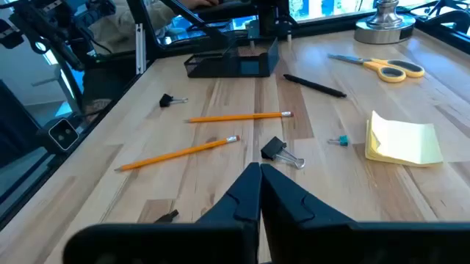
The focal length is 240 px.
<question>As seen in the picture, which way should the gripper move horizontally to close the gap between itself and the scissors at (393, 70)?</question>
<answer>right</answer>
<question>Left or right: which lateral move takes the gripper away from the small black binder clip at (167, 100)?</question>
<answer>right</answer>
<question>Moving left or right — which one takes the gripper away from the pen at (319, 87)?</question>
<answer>left</answer>
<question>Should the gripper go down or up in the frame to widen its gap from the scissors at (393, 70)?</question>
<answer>down</answer>
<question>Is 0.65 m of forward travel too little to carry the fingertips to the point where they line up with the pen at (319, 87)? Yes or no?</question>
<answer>no</answer>
